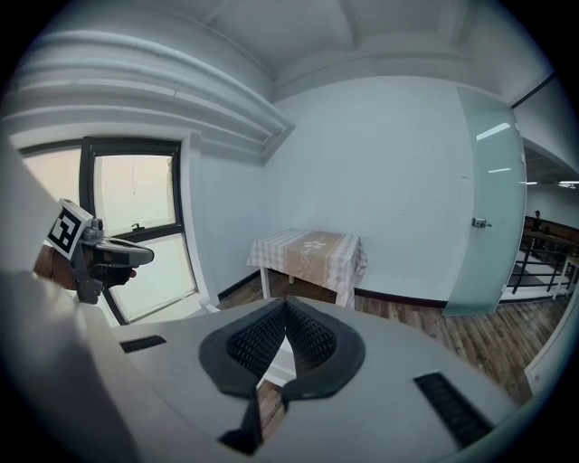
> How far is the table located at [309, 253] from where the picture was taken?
0.90 m
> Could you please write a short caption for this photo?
A wide-angle gripper view of a white-walled room with a window, a small table in the corner and wooden flooring.
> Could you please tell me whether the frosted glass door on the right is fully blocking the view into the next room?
No, the next room can be seen beside the glass door.
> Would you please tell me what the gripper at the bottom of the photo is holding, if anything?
Nothing, it appears to be empty.
